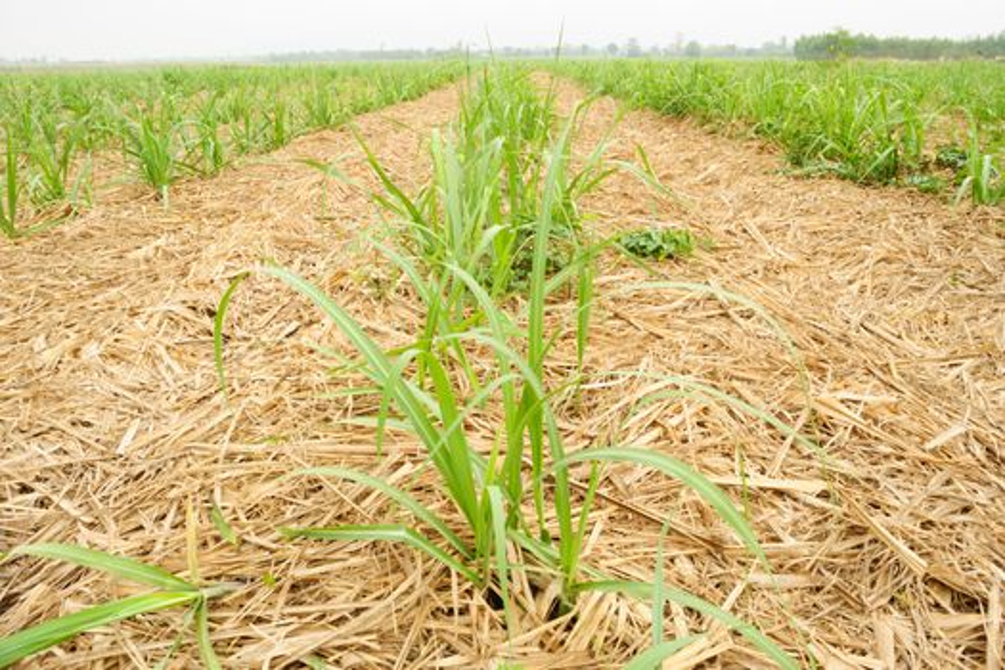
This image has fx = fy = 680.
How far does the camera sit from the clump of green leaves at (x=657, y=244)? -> I'd estimate 8.4 ft.
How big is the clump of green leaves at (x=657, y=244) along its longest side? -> Estimated 0.9 ft.
